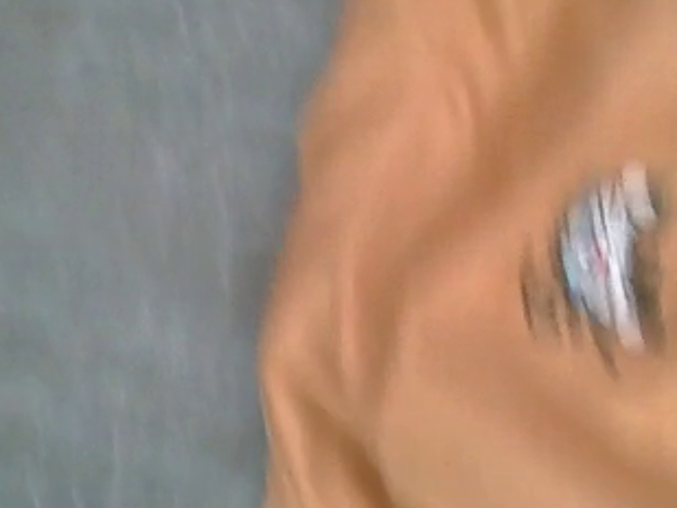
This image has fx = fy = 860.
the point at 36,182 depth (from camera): 24.1cm
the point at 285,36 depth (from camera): 23.6cm
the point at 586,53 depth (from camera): 23.5cm
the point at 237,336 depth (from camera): 24.4cm
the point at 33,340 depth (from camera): 24.5cm
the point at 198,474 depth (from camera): 24.7cm
